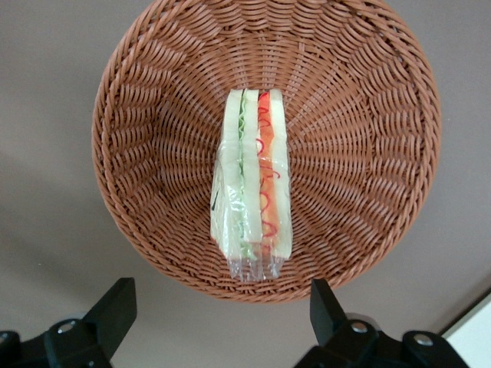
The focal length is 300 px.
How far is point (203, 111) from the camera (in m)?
0.28
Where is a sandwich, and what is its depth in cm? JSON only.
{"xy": [253, 195], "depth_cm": 20.9}
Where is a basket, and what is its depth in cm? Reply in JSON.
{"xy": [368, 130], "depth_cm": 28.4}
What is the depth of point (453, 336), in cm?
37.1
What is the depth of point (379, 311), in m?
0.37
